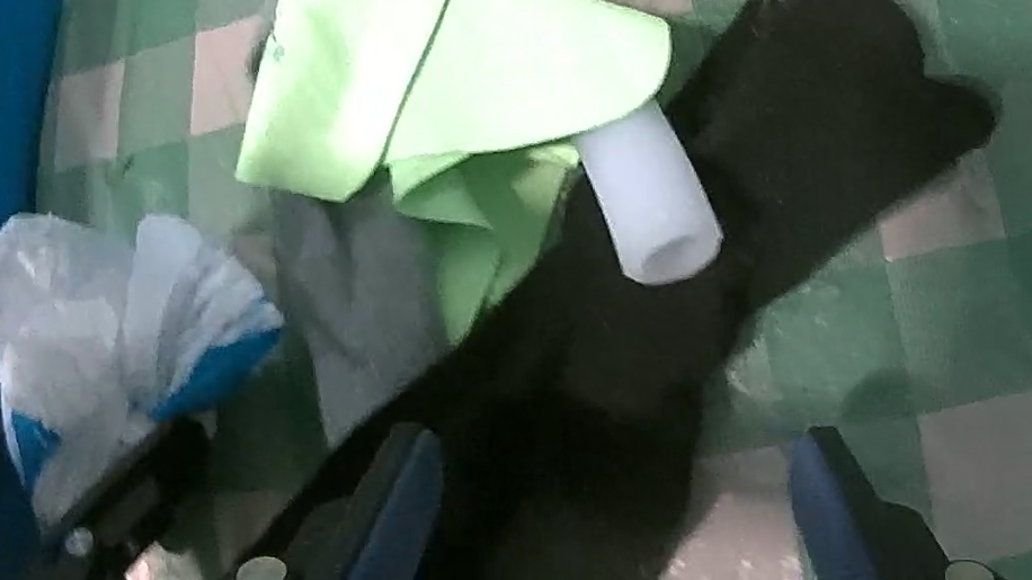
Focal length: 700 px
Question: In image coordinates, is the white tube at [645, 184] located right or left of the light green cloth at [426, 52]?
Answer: Right

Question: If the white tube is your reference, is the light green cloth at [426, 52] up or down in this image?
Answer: Up

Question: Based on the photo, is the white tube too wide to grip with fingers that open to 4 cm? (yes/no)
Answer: No

